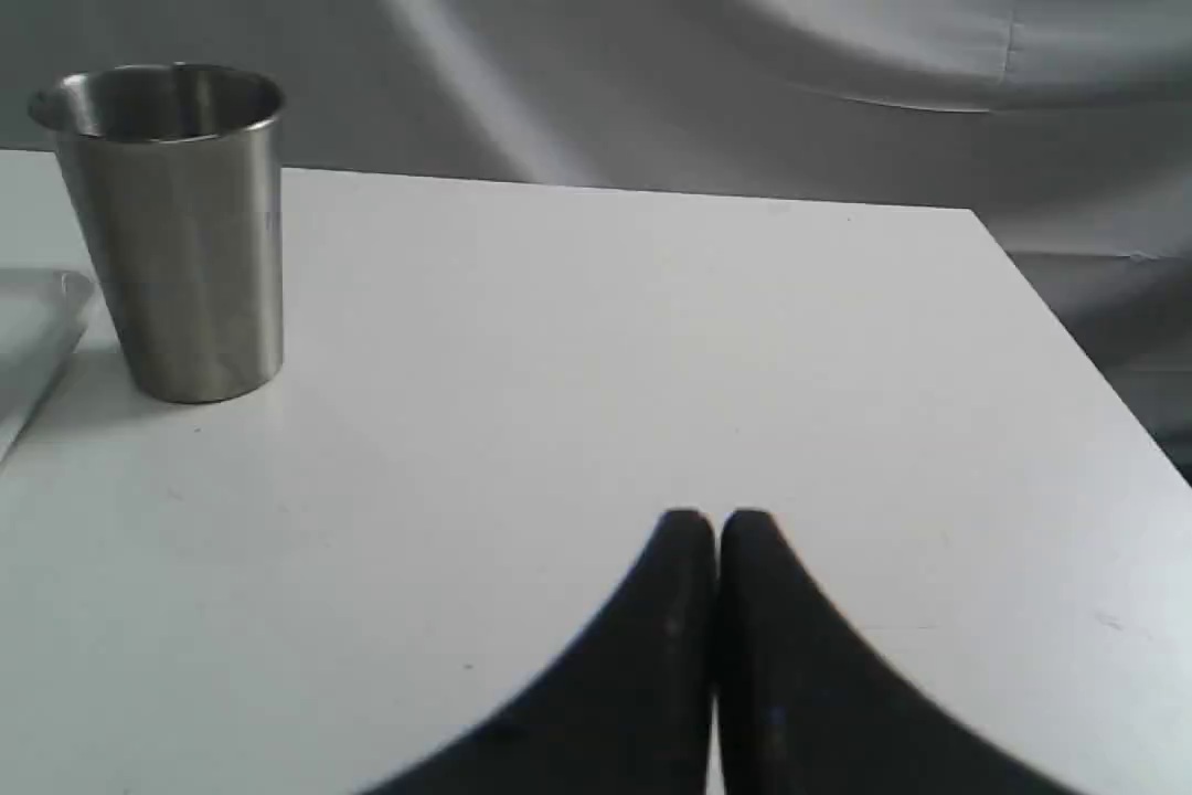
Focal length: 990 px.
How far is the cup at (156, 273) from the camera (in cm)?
41.6
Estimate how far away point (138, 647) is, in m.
0.31
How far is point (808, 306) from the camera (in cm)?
57.8
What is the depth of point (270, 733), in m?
0.29
